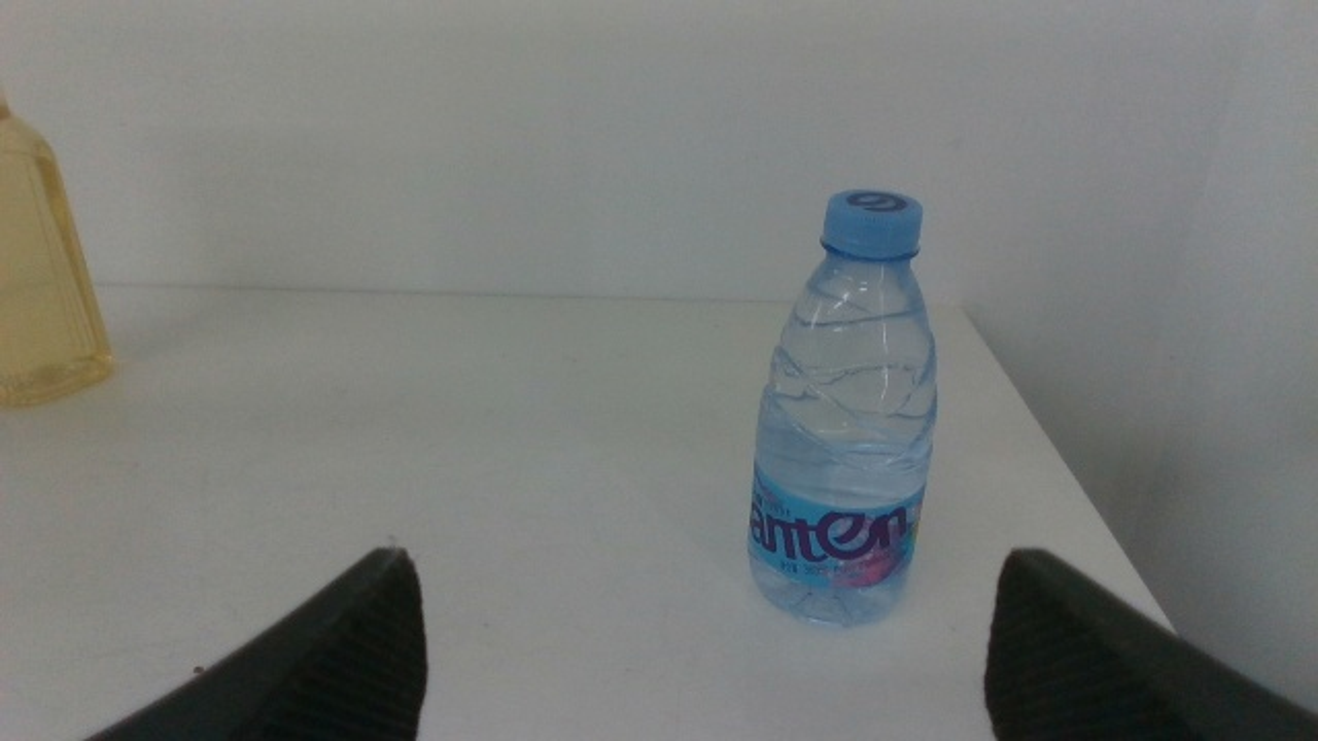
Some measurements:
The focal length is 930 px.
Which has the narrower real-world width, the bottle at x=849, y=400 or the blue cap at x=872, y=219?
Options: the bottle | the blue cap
the blue cap
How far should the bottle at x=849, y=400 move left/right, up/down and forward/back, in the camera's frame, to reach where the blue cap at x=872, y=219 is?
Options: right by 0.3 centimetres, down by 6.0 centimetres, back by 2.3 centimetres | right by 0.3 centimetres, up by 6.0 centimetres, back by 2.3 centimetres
right by 0.3 centimetres, up by 6.0 centimetres, back by 2.3 centimetres
